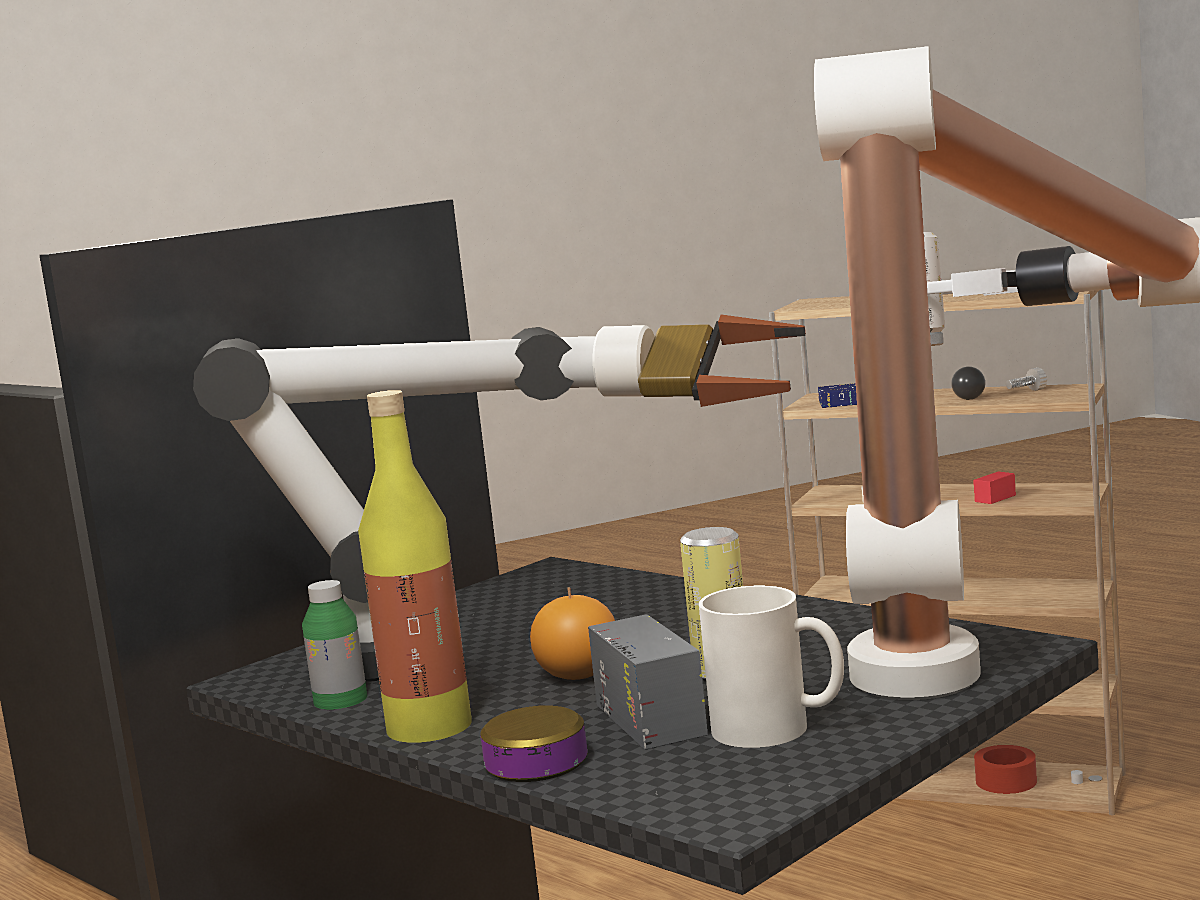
In this image, is point [880, 630] over 2.6m away from the camera?
[A] No
[B] Yes
[A]

Quick one: depth of the mug at [760, 665]?
[A] 0.69m
[B] 1.28m
[B]

what depth is point [811, 658] at
[A] 0.24m
[B] 0.44m
[C] 1.49m
[D] 0.81m
[C]

Which is farther from the spot the photo was taken from, the bottle at [333, 648] or point [783, 676]?
[A] point [783, 676]
[B] the bottle at [333, 648]
[B]

At what distance from the camera does point [765, 505] appear?
[A] 22.20m
[B] 5.18m
[C] 45.97m
[D] 10.72m
[B]

